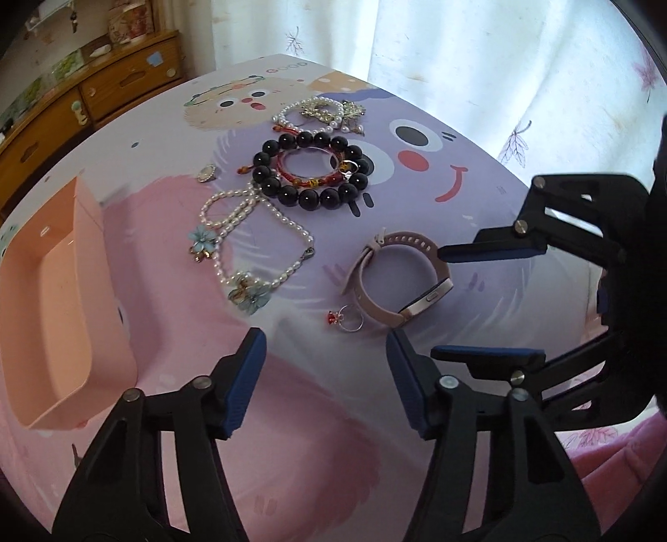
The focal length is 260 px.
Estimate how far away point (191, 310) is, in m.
0.14
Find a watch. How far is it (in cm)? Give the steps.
Pixel: (413, 239)
Edges: (364, 247), (432, 305)
Span in pixels = sqrt((432 - 364)^2 + (305 - 247)^2) = 89 px
Actual span: about 5.4 cm
Distance = focal length * actual span / span in pixels = 260 * 5.4 / 89 = 15.8 cm
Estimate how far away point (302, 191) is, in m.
0.18
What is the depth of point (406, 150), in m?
0.24
